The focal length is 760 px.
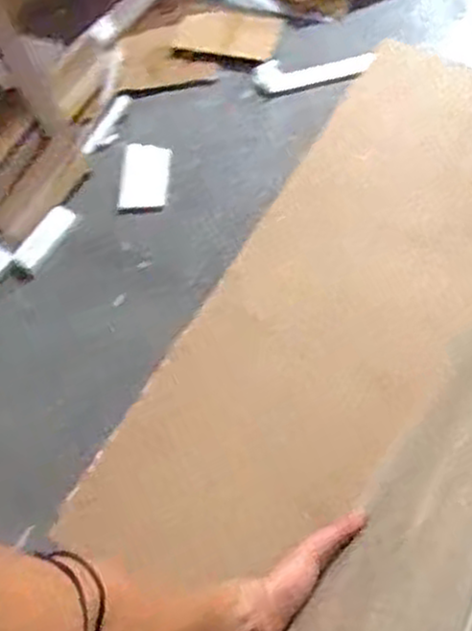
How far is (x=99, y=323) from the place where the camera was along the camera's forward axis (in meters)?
1.55

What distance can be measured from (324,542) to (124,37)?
1.58 m

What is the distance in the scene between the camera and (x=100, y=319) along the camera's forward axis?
1562 millimetres

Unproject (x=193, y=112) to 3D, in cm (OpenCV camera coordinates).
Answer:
(-10.4, -49.8, 185.1)

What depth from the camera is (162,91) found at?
1.86 metres

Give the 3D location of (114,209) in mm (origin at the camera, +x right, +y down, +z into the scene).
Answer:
(-266, -241, 1736)

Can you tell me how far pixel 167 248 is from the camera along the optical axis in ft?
5.67

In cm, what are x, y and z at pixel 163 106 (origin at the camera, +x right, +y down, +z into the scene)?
(-17.5, -51.1, 184.7)

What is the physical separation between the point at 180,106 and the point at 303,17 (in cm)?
39.9

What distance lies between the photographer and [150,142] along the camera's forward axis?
71.80 inches

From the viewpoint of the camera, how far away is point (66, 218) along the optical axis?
176.3 cm

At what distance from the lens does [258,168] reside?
1.92 meters

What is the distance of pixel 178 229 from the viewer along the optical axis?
1.75 metres

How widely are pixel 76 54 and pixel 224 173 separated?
0.45m

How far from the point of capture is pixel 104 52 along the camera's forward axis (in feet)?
6.15

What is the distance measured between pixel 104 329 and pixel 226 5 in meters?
0.93
